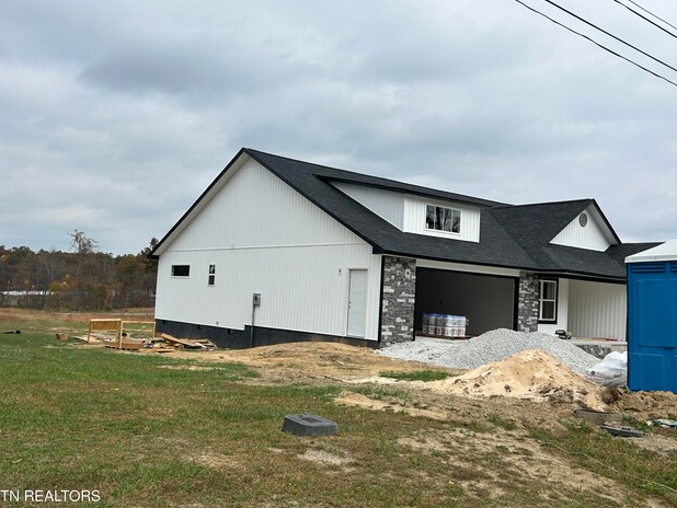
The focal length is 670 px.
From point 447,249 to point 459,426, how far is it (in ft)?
44.8

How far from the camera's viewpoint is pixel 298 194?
23325 millimetres

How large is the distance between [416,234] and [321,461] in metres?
16.5

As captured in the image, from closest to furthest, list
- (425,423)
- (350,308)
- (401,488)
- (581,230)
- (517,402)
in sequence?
(401,488)
(425,423)
(517,402)
(350,308)
(581,230)

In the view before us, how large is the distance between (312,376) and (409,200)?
406 inches

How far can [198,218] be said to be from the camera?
28924mm

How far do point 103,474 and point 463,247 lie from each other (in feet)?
61.2

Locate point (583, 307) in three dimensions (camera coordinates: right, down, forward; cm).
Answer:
(1087, 236, 2967)

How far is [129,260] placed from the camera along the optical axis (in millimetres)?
60592

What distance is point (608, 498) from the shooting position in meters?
6.66

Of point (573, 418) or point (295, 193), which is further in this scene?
point (295, 193)

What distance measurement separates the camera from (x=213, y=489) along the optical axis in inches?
218

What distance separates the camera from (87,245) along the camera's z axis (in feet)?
194

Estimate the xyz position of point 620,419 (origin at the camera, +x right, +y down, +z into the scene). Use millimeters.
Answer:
(4329, 2546, 10246)

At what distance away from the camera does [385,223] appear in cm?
2271

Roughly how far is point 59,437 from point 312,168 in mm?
21255

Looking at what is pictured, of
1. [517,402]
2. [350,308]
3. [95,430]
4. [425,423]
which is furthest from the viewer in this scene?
[350,308]

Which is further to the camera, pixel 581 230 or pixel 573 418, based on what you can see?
pixel 581 230

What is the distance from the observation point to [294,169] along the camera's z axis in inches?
1018

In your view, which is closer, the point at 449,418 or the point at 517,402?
the point at 449,418

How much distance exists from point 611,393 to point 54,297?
1705 inches

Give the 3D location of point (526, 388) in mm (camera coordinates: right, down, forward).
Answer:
(3366, 2404, 11967)

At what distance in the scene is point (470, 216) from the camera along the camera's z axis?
24421 mm
